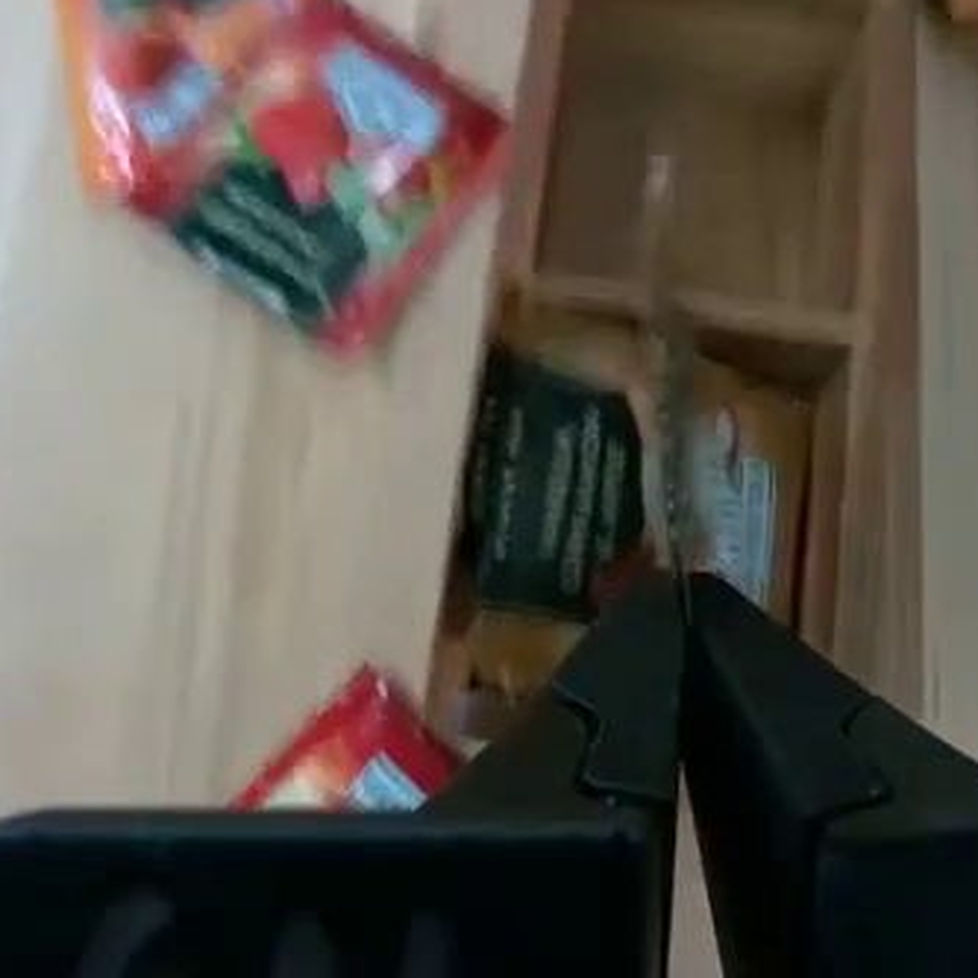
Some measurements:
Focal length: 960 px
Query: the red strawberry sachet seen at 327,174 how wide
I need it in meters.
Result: 0.063 meters
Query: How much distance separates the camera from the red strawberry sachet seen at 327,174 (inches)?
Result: 9.0 inches
